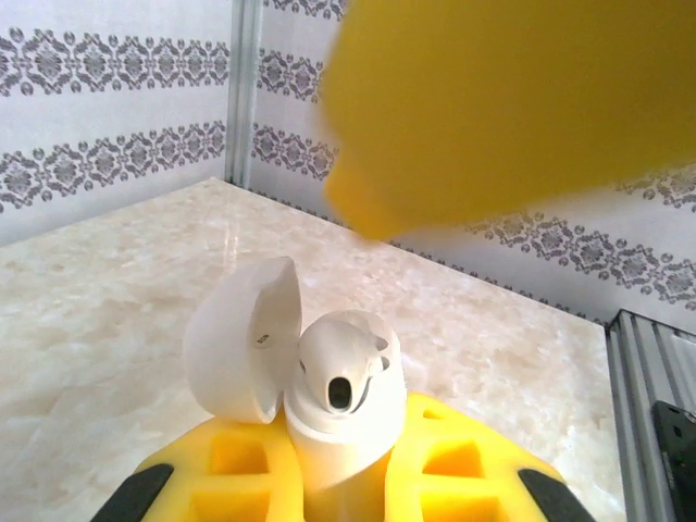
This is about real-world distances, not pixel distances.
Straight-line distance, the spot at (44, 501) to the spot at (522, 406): 415 mm.
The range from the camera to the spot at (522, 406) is 438 mm.
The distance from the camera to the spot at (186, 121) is 727 mm.
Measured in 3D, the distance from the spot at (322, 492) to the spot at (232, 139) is 844 mm.
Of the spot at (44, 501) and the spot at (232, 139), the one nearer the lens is the spot at (44, 501).
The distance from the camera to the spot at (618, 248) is 626 mm.
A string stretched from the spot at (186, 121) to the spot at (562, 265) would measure 663 mm.
